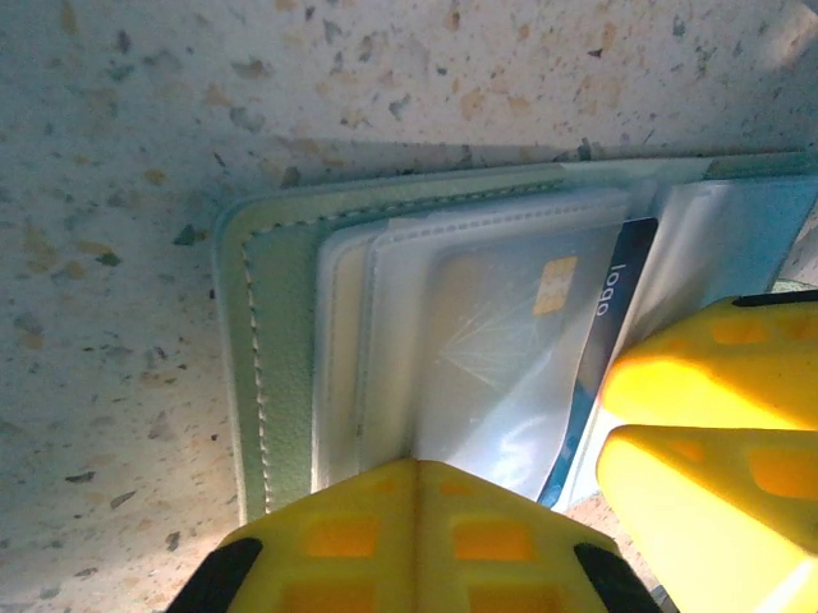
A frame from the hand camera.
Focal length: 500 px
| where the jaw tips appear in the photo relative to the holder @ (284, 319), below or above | below |
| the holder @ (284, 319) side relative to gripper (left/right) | left |
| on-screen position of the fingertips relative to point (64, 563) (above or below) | above |
